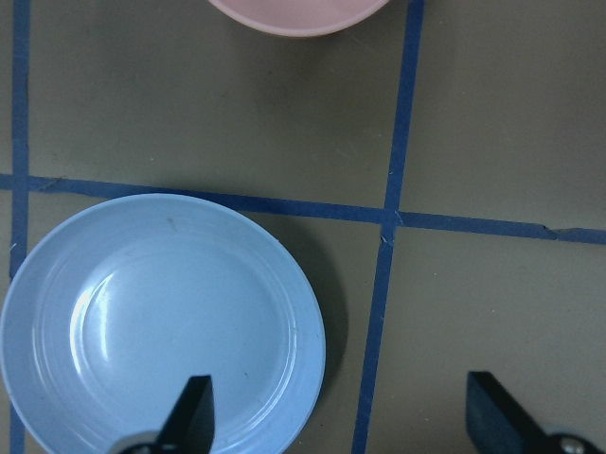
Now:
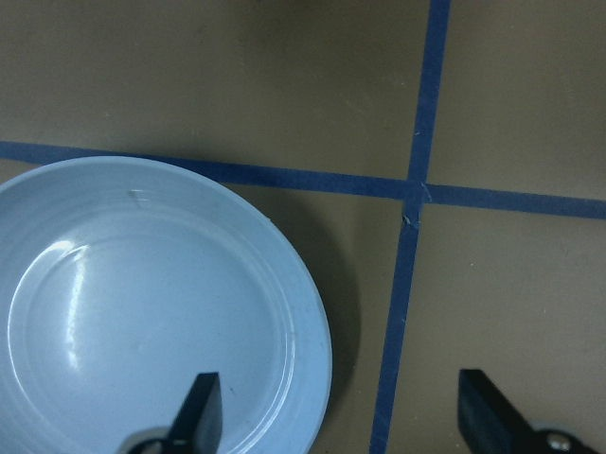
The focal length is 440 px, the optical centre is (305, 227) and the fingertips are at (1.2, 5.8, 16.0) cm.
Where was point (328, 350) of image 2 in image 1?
[323, 341]
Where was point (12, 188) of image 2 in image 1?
[81, 218]
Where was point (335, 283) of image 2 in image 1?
[328, 288]
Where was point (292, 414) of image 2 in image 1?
[293, 393]
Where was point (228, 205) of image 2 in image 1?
[245, 229]
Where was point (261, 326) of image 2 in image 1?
[270, 323]
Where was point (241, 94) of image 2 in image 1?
[256, 143]
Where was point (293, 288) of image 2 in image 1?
[295, 292]
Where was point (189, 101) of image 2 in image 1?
[215, 149]
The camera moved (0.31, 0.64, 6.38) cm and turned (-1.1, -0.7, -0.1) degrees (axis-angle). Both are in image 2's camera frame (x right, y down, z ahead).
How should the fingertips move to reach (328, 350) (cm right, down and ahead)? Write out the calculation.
Match in image 1: (323, 341)
Lens distortion: small
Without the rotation = (323, 341) rotated by (1.1, 0.7, 0.1) degrees = (328, 332)
Parallax in y = 332 - 350 = -18 px
Pixels from centre = 332 - 227 = 105 px
Depth = (focal length · move down - pixels from centre · move ahead) / parallax = (440 · 0.64 - 105 · 6.38) / (-18) = (281.6 - 669.9) / (-18) = -388.3 / (-18) = 21.6 cm
Right of the camera = (x - centre x) · depth / focal length = (328 - 305) · 21.6 / 440 = 1.1 cm
Down from the camera = (y - centre y) · depth / focal length = (350 - 227) · 21.6 / 440 = 6.0 cm
Offset = (right, down, depth) - fingertips = (1.1, 6.0, 21.6) - (1.2, 5.8, 16.0) = (-0.1, 0.2, 5.6) cm
Would the fingertips close on that exact spot? no
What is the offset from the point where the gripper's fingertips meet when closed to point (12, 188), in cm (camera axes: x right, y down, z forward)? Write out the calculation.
Match in image 1: (81, 218)
Lens distortion: small
Without the rotation = (81, 218) rotated by (1.1, 0.7, 0.1) degrees = (88, 209)
Parallax in x = 88 - 12 = 76 px
Pixels from centre = 88 - 305 = -217 px
Depth = (focal length · move right - pixels from centre · move ahead) / parallax = (440 · 0.31 - (-217) · 6.38) / 76 = (136.4 - (-1384.46)) / 76 = 1520.86 / 76 = 20.0 cm
Right of the camera = (x - centre x) · depth / focal length = (12 - 305) · 20.0 / 440 = -13.3 cm
Down from the camera = (y - centre y) · depth / focal length = (188 - 227) · 20.0 / 440 = -1.8 cm
Offset = (right, down, depth) - fingertips = (-13.3, -1.8, 20.0) - (1.2, 5.8, 16.0) = (-14.5, -7.6, 4.0) cm
Would the fingertips close on that exact spot? no
